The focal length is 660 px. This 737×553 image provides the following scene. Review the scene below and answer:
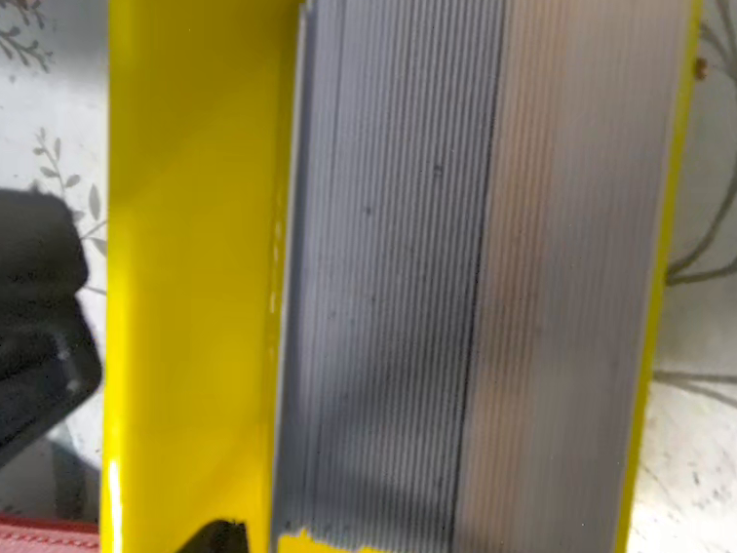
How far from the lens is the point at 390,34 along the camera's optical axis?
3.40 inches

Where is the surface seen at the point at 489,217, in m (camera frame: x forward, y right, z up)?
(0.087, 0.016, 0.008)

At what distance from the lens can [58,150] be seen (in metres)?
0.187

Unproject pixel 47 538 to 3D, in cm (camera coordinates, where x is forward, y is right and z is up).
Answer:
(20.1, -7.9, -6.1)

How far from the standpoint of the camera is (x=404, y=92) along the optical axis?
88mm

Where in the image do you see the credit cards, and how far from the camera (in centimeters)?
[469,263], 8.9 centimeters

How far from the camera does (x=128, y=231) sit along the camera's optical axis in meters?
0.114

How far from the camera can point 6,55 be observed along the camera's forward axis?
189 millimetres

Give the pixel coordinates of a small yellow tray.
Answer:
(196,180)

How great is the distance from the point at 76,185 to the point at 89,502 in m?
0.081

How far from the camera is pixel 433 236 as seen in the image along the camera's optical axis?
3.57 inches

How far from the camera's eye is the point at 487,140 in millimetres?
85

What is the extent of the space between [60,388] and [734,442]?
0.374ft

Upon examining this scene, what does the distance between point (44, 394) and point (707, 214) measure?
0.110 meters

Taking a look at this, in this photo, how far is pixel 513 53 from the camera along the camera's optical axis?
0.080m
